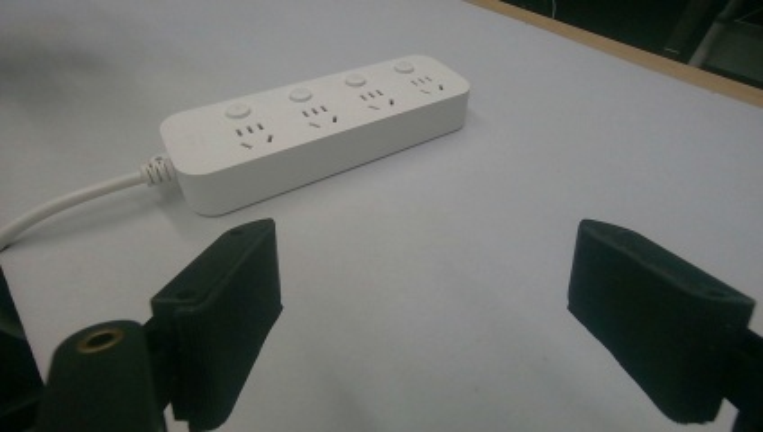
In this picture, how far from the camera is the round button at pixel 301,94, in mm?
262 millimeters.
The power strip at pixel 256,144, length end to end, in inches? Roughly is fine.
8 inches.
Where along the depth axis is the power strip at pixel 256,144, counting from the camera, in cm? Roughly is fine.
22 centimeters.
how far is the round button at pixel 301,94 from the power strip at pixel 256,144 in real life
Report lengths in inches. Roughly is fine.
2 inches.
